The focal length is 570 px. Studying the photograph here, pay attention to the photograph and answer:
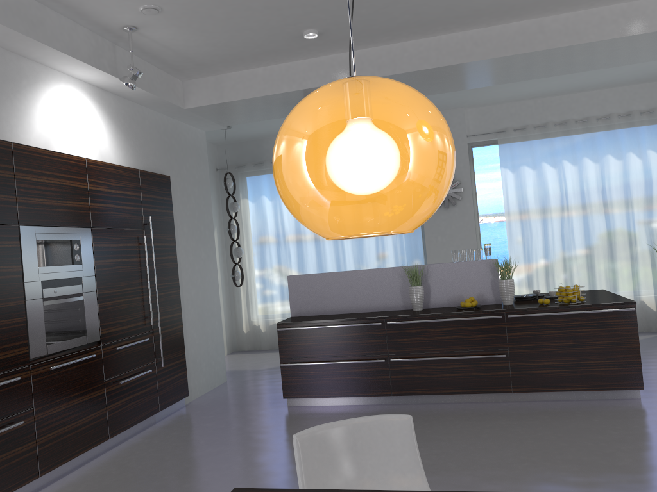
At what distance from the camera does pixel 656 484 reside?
329 cm

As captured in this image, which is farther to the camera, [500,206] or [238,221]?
[238,221]

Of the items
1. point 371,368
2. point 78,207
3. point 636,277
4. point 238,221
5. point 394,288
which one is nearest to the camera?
point 78,207

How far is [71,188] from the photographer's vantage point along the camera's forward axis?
463 centimetres

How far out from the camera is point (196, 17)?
460 centimetres

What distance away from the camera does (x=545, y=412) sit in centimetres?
479

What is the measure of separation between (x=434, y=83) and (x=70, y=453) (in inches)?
190

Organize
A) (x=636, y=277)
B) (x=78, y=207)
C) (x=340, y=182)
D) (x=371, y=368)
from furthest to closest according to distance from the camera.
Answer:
(x=636, y=277), (x=371, y=368), (x=78, y=207), (x=340, y=182)

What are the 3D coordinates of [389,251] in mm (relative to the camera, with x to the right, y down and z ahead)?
(954, 85, 8862)

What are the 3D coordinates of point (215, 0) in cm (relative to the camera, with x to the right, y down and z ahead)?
(-86, -187, 433)

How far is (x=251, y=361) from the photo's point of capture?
848cm

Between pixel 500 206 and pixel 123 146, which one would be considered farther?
pixel 500 206

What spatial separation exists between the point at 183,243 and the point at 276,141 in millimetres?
5612

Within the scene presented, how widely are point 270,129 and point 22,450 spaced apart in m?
5.99

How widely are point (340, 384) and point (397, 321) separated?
0.85 metres

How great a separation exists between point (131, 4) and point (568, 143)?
20.7 feet

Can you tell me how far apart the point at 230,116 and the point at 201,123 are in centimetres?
42

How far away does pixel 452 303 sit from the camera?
18.9ft

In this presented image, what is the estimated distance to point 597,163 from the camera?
26.5ft

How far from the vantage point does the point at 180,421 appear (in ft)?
18.1

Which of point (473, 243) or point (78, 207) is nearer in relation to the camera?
point (78, 207)

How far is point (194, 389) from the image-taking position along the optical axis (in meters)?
6.42

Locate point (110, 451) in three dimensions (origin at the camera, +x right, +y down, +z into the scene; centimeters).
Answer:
(-184, 174, 479)
